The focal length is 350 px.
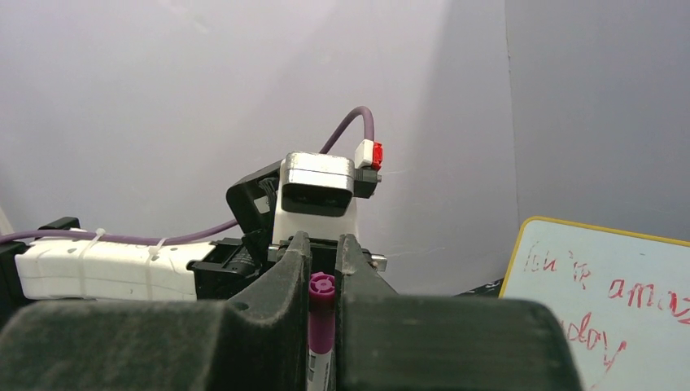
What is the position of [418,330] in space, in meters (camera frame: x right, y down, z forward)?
(0.007, 0.012, 0.032)

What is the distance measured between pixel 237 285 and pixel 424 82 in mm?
594

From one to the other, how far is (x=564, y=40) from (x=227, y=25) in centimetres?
60.5

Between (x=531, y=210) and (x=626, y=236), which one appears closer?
(x=626, y=236)

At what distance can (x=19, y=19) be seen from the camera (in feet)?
1.747

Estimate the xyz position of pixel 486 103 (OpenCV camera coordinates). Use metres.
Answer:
(0.314, -0.214, 0.784)

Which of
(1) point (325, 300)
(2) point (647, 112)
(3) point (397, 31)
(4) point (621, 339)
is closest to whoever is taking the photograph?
(1) point (325, 300)

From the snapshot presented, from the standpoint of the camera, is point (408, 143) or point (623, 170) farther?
point (408, 143)

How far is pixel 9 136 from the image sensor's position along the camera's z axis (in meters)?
0.563

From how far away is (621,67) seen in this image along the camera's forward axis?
0.558 meters

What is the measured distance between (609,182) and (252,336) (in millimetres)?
755

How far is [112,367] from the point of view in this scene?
3.0cm

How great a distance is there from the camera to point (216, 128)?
2.116ft

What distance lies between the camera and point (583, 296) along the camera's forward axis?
0.502 metres

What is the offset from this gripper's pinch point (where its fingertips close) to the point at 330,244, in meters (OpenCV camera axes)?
(-0.001, 0.010, 0.069)

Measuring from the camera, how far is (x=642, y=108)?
54.4cm

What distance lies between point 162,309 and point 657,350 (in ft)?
1.935

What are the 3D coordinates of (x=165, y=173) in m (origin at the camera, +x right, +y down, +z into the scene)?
(-0.328, -0.047, 0.639)

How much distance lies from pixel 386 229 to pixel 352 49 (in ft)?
1.254

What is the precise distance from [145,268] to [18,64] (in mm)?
484

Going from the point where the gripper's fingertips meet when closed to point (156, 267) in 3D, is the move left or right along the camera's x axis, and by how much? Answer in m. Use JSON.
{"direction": "left", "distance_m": 0.161}

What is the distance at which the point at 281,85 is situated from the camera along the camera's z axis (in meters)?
0.657

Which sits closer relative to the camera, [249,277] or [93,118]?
[249,277]

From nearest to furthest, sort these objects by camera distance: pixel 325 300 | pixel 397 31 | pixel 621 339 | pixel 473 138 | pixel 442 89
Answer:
pixel 325 300 → pixel 621 339 → pixel 397 31 → pixel 442 89 → pixel 473 138

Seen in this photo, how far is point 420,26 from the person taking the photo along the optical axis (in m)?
0.701

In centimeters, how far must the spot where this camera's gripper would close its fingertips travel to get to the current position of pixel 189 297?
22.2

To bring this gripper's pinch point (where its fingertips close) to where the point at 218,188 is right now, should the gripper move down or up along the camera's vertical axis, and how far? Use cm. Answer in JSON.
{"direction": "up", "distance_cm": 3.8}
